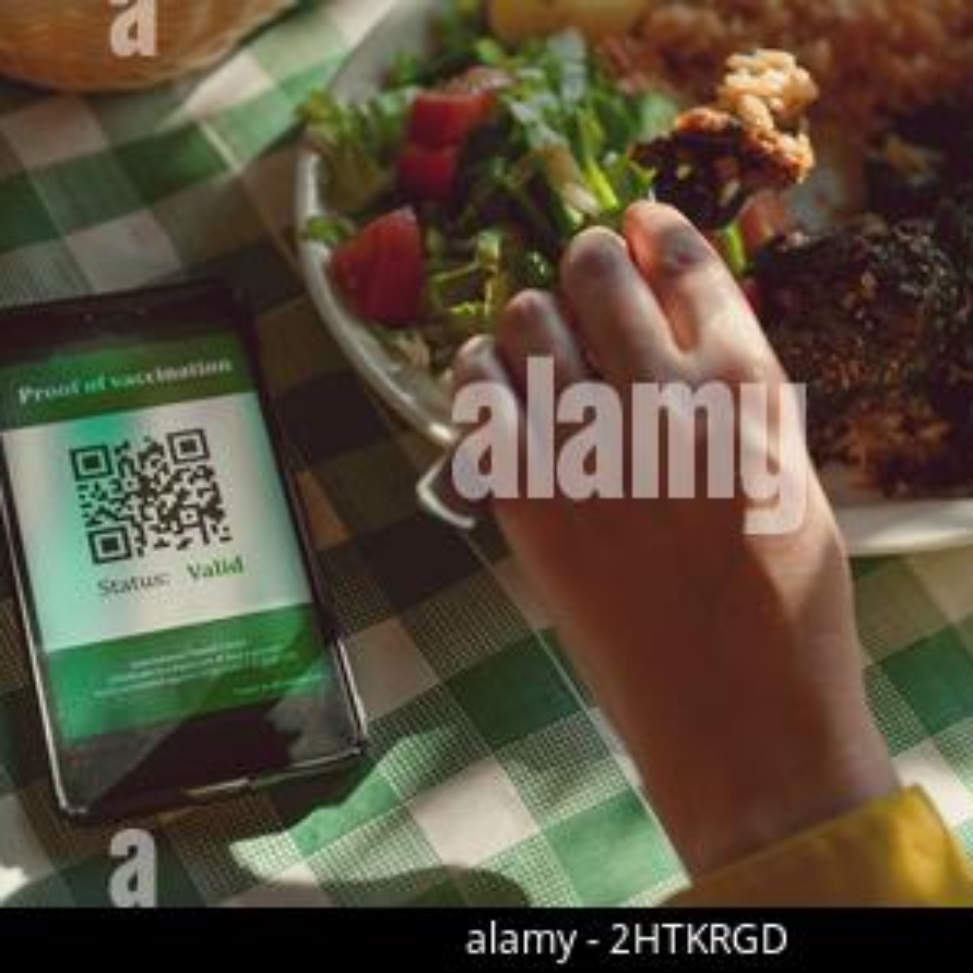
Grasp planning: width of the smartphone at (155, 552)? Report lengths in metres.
About 0.071m, judging by the image.
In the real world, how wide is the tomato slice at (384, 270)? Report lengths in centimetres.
About 2.4cm.
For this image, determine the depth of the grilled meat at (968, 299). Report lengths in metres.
The camera is 0.769m from the grilled meat at (968, 299).
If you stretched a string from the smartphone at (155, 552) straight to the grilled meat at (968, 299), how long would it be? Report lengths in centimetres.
That's roughly 22.4cm.
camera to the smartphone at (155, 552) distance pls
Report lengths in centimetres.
Close to 70.6cm.
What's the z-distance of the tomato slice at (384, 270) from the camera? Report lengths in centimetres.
Its depth is about 75.8cm.
